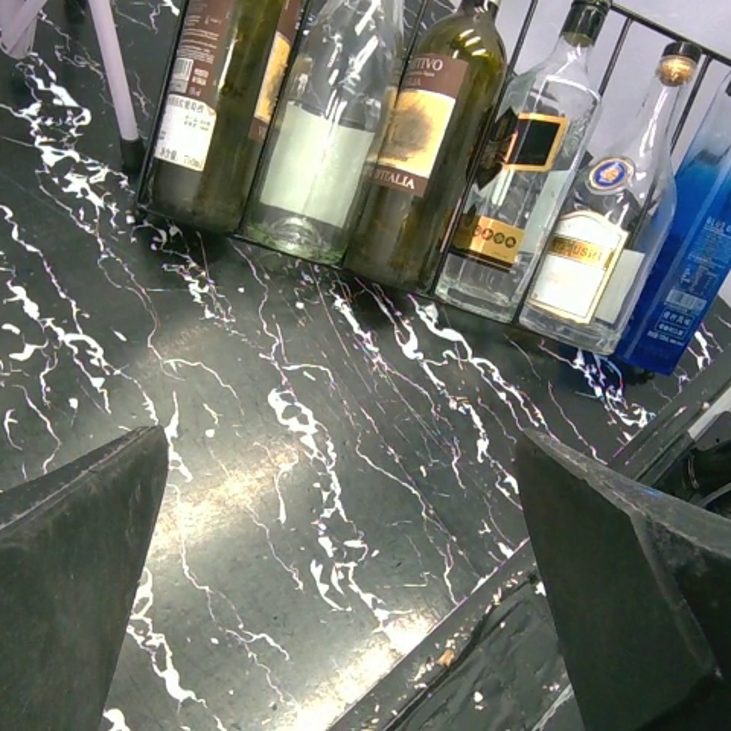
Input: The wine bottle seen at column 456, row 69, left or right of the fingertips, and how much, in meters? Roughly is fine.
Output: right: 0.08 m
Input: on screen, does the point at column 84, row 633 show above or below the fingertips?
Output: below
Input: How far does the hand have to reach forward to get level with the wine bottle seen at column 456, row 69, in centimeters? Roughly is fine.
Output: 36 cm
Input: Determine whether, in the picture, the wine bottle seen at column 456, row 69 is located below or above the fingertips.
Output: above
